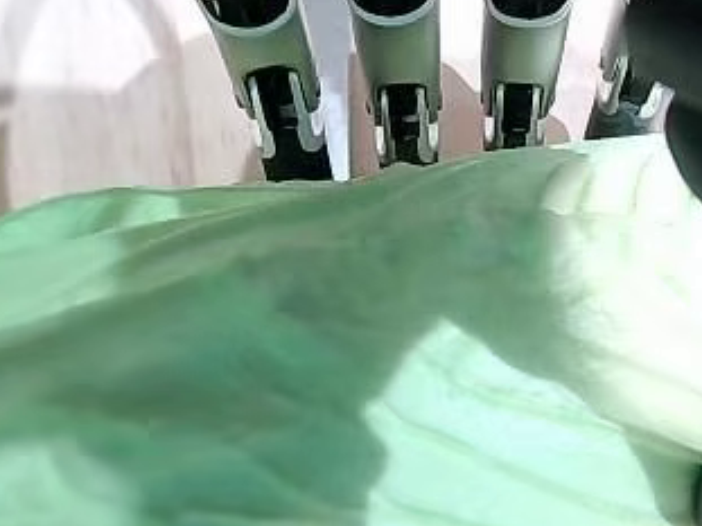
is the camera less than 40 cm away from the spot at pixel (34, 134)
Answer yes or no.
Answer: Yes
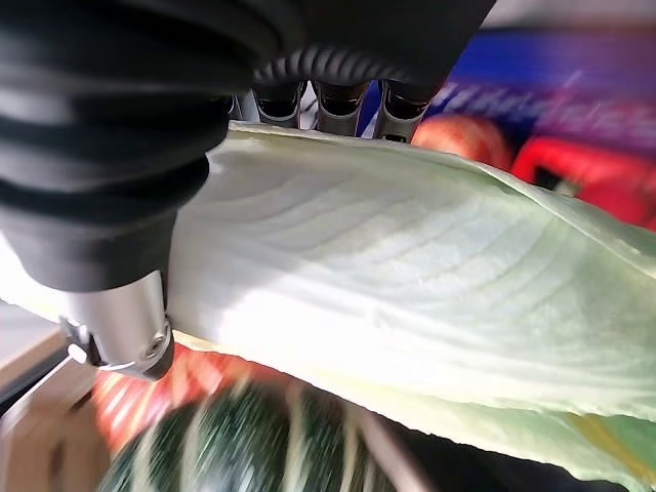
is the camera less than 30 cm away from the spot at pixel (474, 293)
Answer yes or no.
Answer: Yes
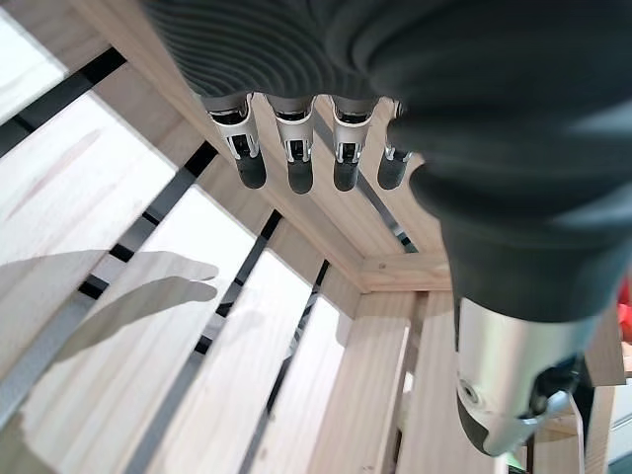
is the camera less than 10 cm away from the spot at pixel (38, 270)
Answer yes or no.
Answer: No
